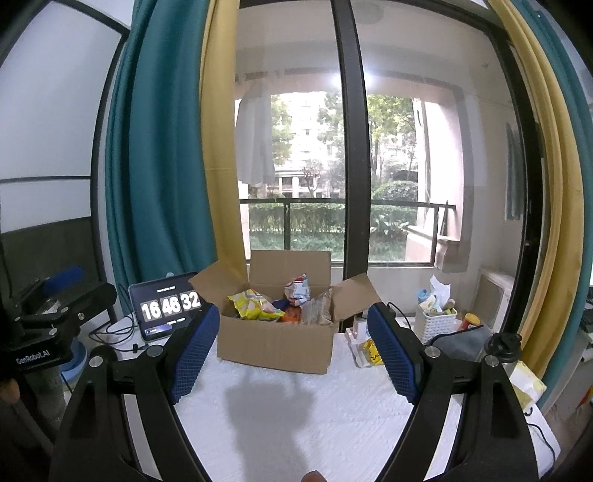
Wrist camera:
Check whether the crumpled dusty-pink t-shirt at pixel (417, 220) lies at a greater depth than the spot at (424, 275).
No crumpled dusty-pink t-shirt in this image
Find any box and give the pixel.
(276, 343)
